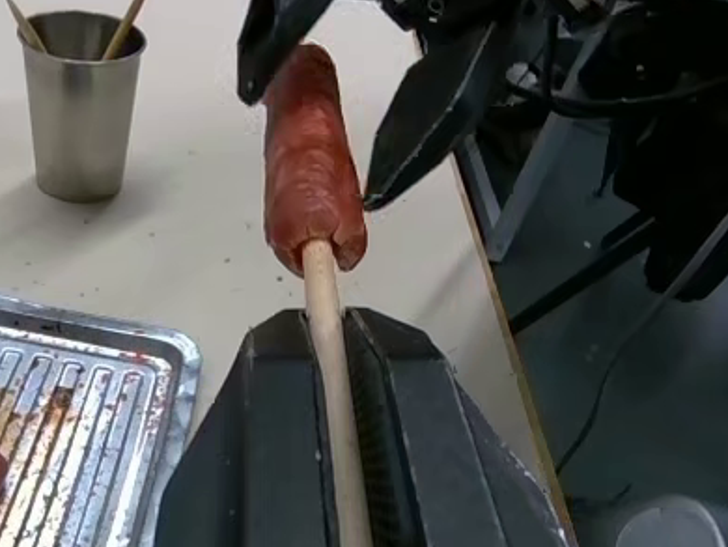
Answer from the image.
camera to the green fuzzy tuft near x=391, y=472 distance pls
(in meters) can't see any green fuzzy tuft
Point to any cup, then give the depth in meters. x=84, y=101, 0.372 meters
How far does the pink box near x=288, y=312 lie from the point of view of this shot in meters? not in this picture
I'm trying to figure out if the spot at x=111, y=368 or the spot at x=504, y=387 is closer to the camera. Which? spot at x=111, y=368
